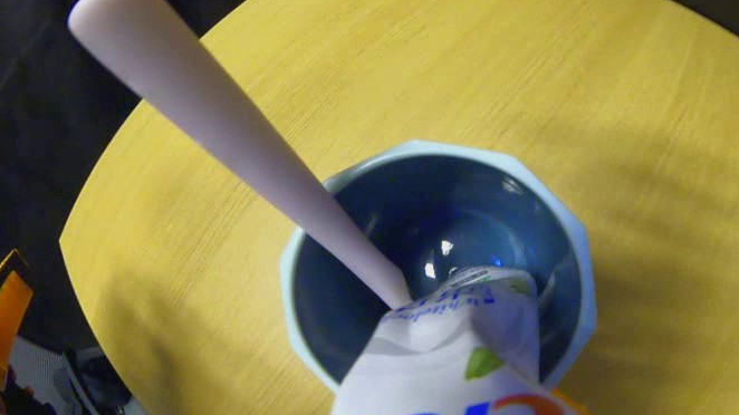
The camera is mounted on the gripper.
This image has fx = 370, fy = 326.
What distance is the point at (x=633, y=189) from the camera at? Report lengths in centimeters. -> Depth: 23.0cm.
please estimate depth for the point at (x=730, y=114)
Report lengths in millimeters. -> Looks like 207mm.
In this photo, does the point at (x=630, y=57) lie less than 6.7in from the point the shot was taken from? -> Nope
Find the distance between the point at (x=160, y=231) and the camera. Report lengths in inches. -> Roughly 15.1in from the viewpoint.
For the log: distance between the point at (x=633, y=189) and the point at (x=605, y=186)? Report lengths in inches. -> 1.0in or so.
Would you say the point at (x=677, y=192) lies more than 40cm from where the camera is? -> Nope
